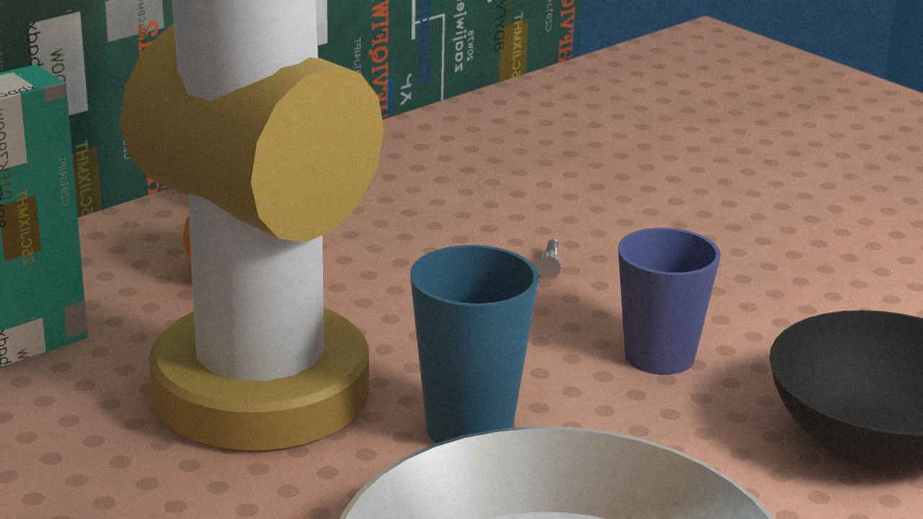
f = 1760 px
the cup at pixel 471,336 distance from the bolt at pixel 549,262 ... 0.251 metres
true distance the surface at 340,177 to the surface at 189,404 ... 0.167 metres
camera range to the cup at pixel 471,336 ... 1.019 metres
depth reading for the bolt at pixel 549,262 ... 1.260 metres
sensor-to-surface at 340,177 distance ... 1.021 metres
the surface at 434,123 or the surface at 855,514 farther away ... the surface at 434,123
